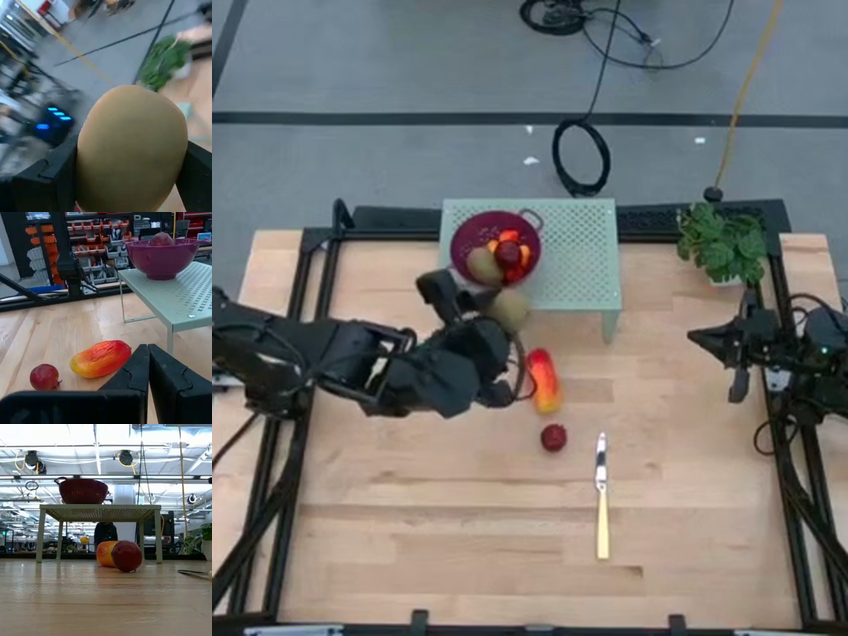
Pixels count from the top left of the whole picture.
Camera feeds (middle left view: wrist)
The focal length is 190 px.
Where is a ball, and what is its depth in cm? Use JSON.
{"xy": [45, 377], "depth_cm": 32.9}
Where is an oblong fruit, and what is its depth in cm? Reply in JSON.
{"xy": [101, 358], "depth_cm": 35.6}
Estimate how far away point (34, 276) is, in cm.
289.5
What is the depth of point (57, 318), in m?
0.634
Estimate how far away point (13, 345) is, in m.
0.496
